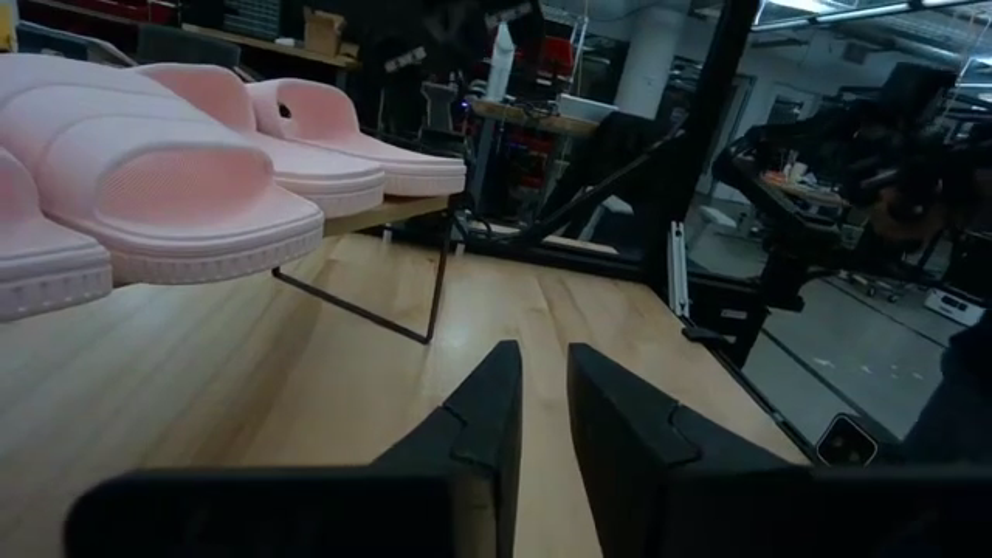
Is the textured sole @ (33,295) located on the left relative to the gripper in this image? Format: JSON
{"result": true}
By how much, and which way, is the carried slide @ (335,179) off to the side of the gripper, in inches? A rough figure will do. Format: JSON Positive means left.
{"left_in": 4}
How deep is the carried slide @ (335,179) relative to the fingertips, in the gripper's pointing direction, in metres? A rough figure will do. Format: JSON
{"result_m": 0.18}
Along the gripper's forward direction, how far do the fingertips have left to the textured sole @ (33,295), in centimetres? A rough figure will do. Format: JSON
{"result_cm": 4}
